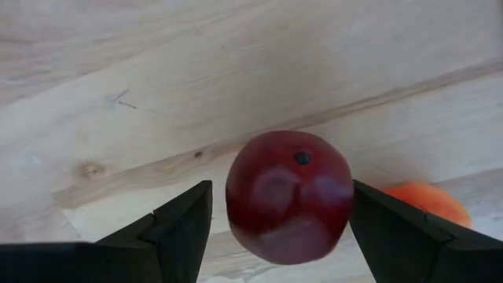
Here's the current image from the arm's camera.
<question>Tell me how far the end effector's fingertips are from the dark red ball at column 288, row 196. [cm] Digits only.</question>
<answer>3.6</answer>
